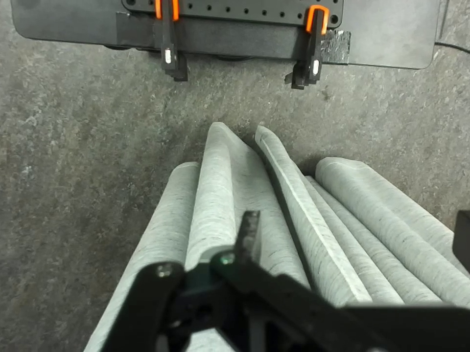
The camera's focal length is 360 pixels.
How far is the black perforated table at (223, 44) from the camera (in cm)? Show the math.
Real size ≈ 50.2 cm
Opposite edges: (89, 44), (434, 44)
Size in the image = 434 − 89 = 345 px
Depth = focal length × real size ÷ size in the image = 360 × 50.2 ÷ 345 = 52.4 cm
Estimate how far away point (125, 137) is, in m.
1.297
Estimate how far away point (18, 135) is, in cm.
125.0
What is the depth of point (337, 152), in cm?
139.6
